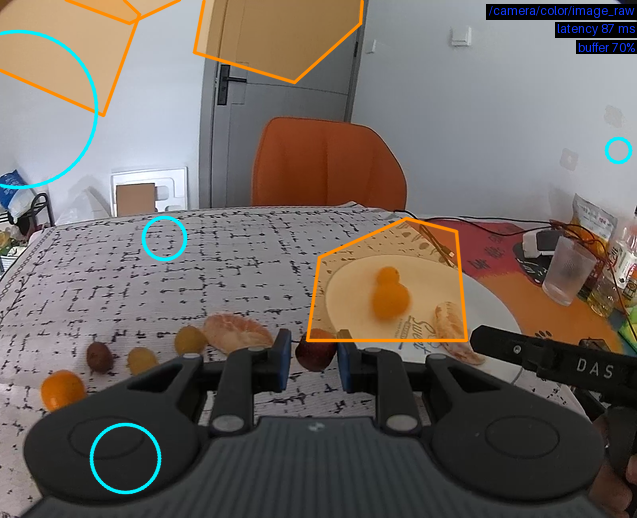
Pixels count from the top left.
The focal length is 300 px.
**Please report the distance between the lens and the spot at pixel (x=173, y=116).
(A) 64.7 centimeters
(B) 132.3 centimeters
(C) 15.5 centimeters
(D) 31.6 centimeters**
B

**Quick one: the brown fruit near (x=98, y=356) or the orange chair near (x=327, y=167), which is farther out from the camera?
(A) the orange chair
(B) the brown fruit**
A

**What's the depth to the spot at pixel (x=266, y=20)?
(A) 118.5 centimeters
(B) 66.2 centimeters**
A

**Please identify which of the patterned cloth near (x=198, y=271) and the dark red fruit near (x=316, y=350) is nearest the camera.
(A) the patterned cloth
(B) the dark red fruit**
B

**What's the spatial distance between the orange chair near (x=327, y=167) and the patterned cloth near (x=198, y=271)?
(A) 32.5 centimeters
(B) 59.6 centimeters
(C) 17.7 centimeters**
B

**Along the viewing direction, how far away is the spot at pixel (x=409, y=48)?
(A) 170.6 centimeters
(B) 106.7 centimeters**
B

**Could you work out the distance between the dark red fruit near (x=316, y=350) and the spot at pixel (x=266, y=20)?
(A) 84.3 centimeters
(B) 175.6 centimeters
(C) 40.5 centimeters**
B

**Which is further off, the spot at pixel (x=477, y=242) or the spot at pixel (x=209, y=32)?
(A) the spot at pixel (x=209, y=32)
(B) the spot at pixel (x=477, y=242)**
A

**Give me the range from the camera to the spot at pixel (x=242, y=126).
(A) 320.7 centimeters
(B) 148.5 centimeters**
B

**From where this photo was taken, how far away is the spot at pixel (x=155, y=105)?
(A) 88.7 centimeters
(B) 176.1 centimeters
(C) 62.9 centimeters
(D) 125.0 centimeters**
D

